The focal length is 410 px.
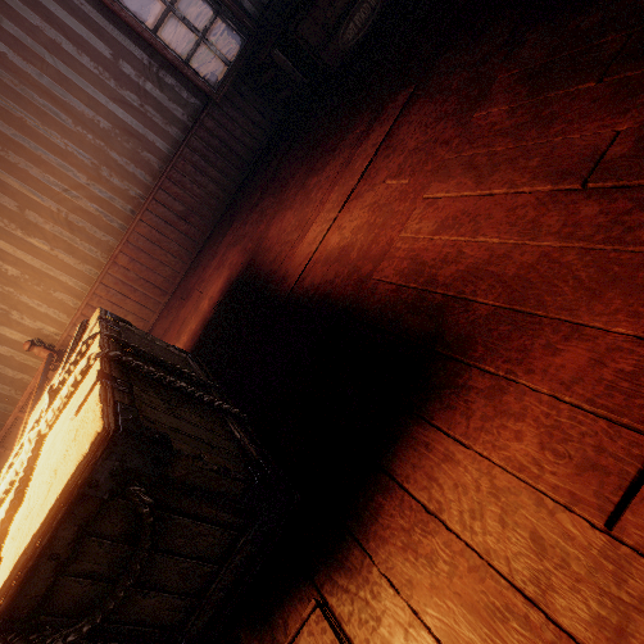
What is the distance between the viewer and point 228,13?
16.6ft

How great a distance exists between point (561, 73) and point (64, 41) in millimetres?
4914

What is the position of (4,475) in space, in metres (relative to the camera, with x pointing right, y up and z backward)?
(-1.76, -0.85, -2.11)

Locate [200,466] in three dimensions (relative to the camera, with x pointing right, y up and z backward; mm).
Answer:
(-454, -538, -1470)

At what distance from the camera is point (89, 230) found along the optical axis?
483 centimetres

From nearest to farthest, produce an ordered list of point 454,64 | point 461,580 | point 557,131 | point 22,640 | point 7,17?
point 461,580, point 22,640, point 557,131, point 454,64, point 7,17

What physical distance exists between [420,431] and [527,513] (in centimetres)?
44

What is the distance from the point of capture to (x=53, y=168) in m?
4.55

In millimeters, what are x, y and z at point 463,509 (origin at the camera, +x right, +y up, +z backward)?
(419, -564, -1229)

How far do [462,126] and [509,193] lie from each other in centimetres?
72

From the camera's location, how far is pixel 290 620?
1454 mm

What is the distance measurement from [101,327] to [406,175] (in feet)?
6.66

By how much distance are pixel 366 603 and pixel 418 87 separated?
3.03 m

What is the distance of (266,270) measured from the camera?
3344mm

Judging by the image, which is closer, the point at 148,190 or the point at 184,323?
the point at 184,323

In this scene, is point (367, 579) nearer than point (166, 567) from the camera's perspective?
Yes

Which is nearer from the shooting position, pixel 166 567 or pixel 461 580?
pixel 461 580

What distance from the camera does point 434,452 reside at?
4.59 feet

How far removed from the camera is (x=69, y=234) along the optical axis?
15.6 ft

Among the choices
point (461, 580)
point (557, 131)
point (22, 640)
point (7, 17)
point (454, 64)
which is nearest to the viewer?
point (461, 580)

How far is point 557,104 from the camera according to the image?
1849mm

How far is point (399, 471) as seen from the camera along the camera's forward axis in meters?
1.46

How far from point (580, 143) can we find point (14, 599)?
2569 mm
